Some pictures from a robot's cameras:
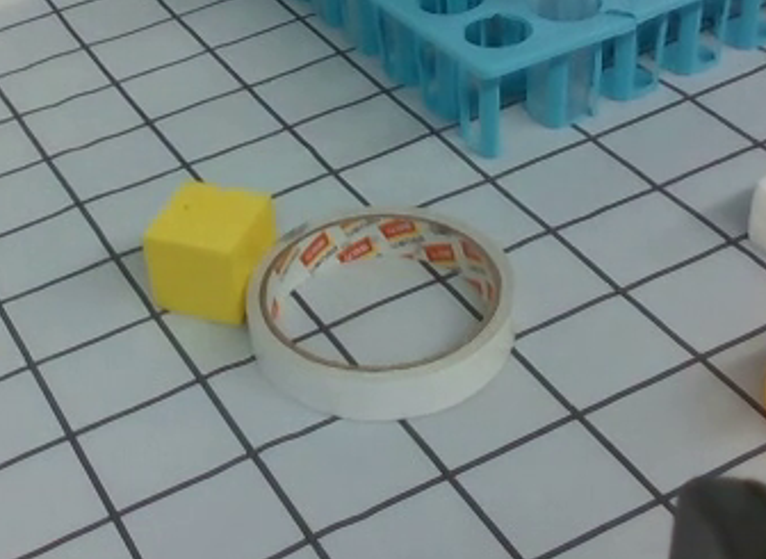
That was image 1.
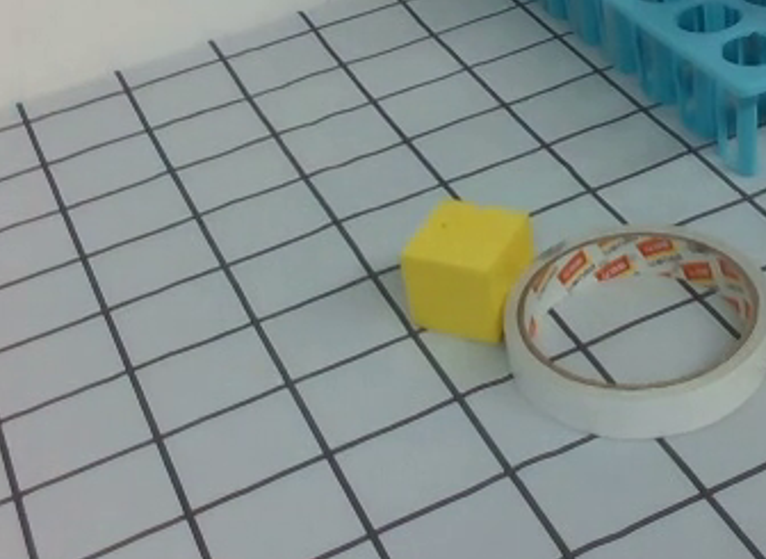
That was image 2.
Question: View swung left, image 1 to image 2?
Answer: Yes.

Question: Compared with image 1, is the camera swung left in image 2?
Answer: Yes.

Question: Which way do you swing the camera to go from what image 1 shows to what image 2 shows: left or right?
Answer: Left.

